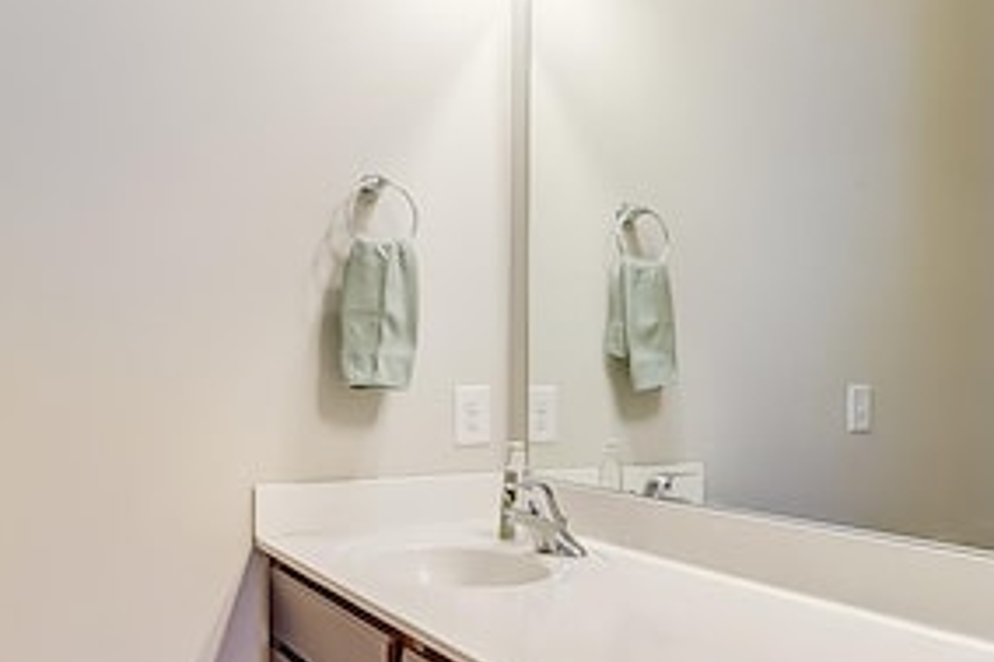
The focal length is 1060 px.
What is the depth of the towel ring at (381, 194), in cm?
215.4
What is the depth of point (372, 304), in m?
2.094
